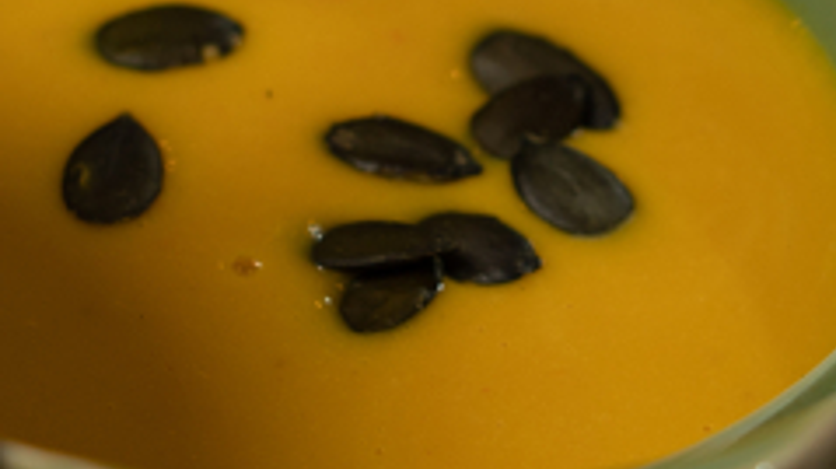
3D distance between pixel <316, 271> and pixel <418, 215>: 0.01 m
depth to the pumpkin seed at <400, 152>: 0.23 m
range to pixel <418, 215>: 0.23 m
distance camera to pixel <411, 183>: 0.23 m
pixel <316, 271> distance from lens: 0.22 m
